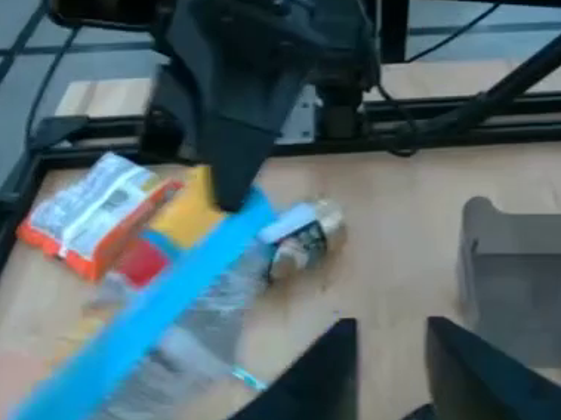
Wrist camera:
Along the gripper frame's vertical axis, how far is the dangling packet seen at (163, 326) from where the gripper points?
0.028 meters down
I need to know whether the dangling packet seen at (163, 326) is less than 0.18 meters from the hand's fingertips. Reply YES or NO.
YES
